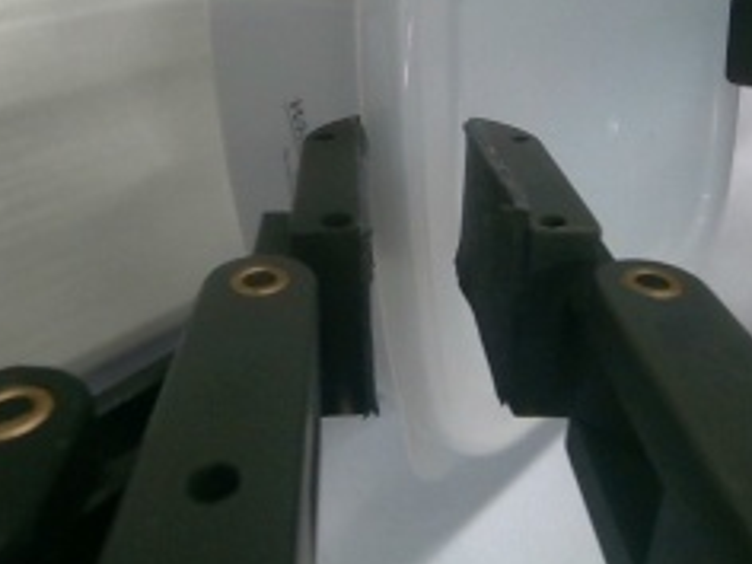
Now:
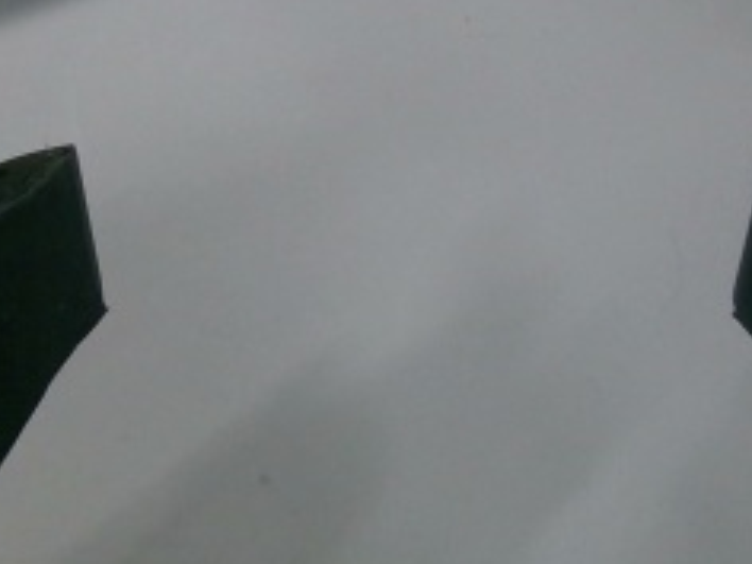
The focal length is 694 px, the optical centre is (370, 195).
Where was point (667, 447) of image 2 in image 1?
out of view
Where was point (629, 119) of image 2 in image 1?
out of view
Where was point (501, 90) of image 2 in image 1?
out of view
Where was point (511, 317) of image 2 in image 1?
out of view
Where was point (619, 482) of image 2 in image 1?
out of view
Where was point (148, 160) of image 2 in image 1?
out of view
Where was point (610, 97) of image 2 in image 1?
out of view
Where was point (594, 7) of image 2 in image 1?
out of view
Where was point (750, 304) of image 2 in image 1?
on the gripper
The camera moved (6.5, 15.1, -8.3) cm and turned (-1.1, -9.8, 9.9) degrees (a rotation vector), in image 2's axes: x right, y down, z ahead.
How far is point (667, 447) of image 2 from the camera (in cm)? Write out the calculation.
In image 1: out of view, so can't triangulate
Depth by eye ≈ 14.6 cm
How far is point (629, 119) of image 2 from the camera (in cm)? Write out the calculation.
In image 1: out of view, so can't triangulate
Depth by eye ≈ 20.7 cm
